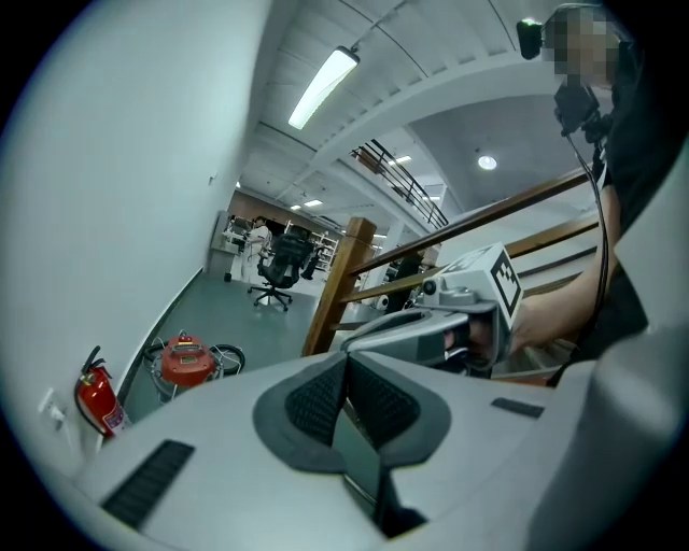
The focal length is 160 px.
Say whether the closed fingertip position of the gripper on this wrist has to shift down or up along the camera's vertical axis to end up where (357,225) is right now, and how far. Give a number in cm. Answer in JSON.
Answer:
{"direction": "up", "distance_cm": 39.3}

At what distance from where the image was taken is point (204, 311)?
1345 mm

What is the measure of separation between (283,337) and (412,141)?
489.7cm

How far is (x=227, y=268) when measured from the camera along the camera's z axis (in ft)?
7.715

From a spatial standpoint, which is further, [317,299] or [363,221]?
[317,299]

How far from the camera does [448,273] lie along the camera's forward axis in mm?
162

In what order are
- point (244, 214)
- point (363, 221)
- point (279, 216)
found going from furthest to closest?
1. point (279, 216)
2. point (244, 214)
3. point (363, 221)

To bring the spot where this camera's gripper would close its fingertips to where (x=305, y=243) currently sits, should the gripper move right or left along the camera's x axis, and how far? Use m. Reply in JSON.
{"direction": "left", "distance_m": 0.512}

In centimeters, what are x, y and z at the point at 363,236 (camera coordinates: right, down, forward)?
(12.9, -26.5, 110.4)

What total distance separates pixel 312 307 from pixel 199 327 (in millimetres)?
1739

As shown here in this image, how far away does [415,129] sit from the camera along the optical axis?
2.943 metres

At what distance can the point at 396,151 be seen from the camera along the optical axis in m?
3.645

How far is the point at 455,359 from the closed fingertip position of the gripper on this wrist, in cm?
9.2

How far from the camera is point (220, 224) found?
83.55 inches

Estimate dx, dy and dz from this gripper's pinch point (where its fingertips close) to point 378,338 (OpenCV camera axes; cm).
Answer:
(1.7, -0.6, 0.6)

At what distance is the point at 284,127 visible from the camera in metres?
1.935

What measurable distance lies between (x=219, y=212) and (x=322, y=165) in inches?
74.45

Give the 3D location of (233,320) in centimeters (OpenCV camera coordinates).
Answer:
(-114.9, 47.2, 145.9)

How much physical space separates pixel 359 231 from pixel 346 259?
21.0 centimetres

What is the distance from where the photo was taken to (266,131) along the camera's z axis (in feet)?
6.505

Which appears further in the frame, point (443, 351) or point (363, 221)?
point (363, 221)

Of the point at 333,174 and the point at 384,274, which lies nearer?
the point at 333,174

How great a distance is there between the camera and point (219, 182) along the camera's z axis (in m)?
1.542

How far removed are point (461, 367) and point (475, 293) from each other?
0.068m

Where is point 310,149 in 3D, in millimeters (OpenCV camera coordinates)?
(-594, -2194, 2407)

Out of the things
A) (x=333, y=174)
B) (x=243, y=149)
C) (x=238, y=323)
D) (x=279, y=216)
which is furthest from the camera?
(x=279, y=216)

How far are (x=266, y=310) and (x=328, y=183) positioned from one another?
3286 millimetres
